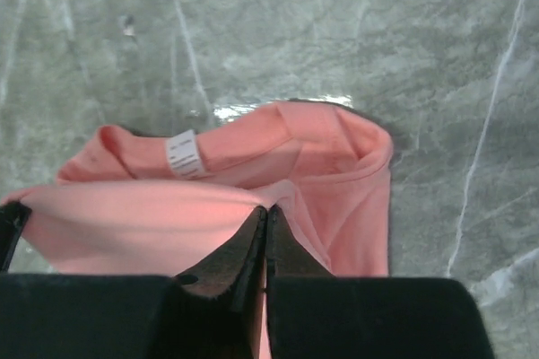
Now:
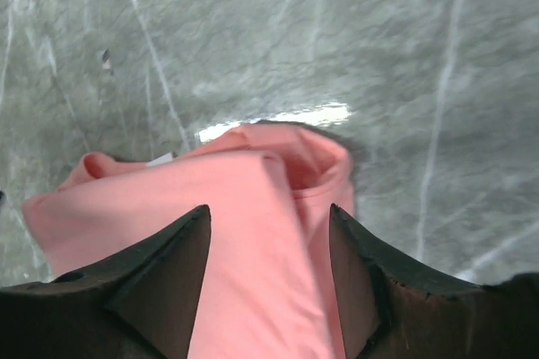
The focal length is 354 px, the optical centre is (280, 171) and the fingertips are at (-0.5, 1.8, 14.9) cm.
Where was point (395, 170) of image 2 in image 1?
[438, 158]
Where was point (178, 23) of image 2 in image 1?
out of view
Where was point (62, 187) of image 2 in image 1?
[72, 163]
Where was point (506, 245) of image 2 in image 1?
out of view
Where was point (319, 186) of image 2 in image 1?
[355, 172]
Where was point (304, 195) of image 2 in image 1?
[338, 180]
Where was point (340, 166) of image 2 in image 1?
[379, 152]
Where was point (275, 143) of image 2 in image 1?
[312, 123]
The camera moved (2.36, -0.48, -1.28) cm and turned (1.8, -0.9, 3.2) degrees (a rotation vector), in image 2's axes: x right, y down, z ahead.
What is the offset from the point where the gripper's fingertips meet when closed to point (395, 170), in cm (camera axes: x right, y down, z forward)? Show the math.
Same point in image 1: (438, 158)
Lens distortion: small
Corrected for the turn = (438, 158) rotated by (-1.8, 0.9, -3.2) degrees = (444, 160)
Disparity in x = 444 - 395 = 49 px
Pixels from centre = 444 - 280 = 164 px
Depth = (focal length * move right - pixels from centre * move ahead) / disparity = (354 * 2.36 - 164 * (-1.28)) / 49 = (835.44 - (-209.92)) / 49 = 1045.36 / 49 = 21.3 cm
Right of the camera = (x - centre x) * depth / focal length = (395 - 280) * 21.3 / 354 = 6.9 cm
Down from the camera = (y - centre y) * depth / focal length = (170 - 171) * 21.3 / 354 = -0.1 cm
Offset = (right, down, depth) - fingertips = (6.9, -0.1, 21.3) - (-0.5, 1.8, 14.9) = (7.4, -1.9, 6.4) cm
Between the fingers? no
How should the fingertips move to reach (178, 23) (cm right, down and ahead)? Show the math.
Same point in image 1: out of view, so can't triangulate
Depth by eye: about 24.2 cm
Right of the camera: about -7.1 cm
Down from the camera: about -10.2 cm
Offset = (right, down, depth) - fingertips = (-7.1, -10.2, 24.2) - (-0.5, 1.8, 14.9) = (-6.6, -12.0, 9.3) cm
Between the fingers? no
